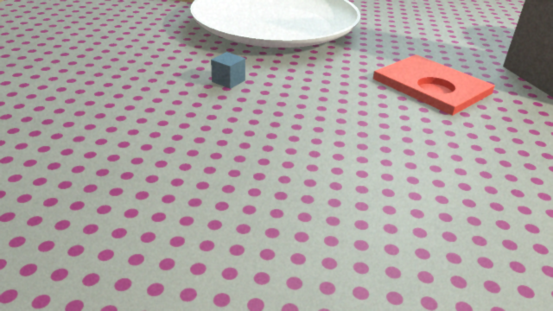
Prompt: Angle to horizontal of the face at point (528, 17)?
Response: 90°

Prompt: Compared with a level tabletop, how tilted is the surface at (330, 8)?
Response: 30°

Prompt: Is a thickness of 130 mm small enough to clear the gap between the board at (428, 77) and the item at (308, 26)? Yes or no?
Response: no

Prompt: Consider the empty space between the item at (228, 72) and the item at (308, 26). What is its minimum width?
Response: 46 mm

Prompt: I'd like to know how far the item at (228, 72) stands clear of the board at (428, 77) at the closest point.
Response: 130 mm

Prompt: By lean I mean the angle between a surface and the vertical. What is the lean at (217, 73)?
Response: 0°

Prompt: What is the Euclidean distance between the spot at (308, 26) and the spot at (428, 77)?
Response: 185 mm

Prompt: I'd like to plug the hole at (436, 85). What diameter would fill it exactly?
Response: 36 mm

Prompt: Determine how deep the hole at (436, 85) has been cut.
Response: 7 mm

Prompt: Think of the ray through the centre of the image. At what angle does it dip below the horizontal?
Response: 35°

